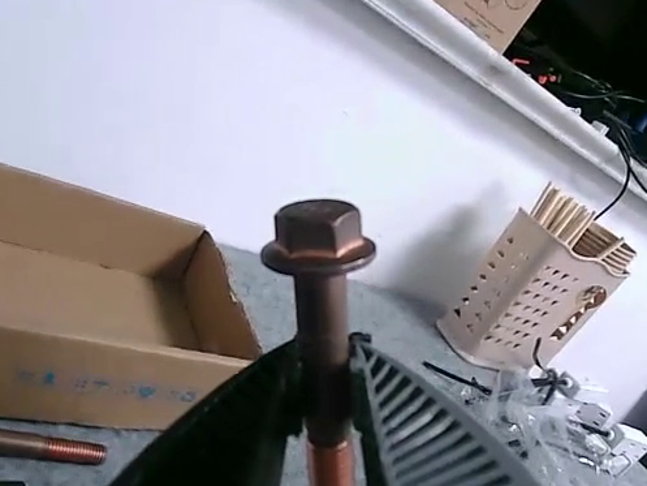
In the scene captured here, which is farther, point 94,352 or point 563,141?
point 563,141

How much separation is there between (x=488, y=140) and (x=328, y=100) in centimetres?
20.2

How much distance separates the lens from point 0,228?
361 mm

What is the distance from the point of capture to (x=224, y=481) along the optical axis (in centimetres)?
9.1

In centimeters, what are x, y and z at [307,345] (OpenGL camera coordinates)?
(-0.3, -2.1, -12.1)

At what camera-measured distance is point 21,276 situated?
348mm

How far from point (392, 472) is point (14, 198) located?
13.11 inches

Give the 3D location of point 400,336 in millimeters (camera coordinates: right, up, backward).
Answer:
(77, -93, -578)

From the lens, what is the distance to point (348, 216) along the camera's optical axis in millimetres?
117

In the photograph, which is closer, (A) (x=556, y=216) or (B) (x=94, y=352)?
(B) (x=94, y=352)

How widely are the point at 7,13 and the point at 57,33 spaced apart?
3.0 cm

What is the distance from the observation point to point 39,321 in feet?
1.066

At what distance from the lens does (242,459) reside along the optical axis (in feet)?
0.314

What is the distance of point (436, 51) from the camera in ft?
1.731

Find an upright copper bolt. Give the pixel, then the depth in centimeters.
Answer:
(318, 283), 11.5 centimeters

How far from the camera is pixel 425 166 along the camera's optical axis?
1.982 feet

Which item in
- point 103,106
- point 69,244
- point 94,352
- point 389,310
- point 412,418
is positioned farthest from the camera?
point 389,310

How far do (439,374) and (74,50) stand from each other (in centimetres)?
40.3
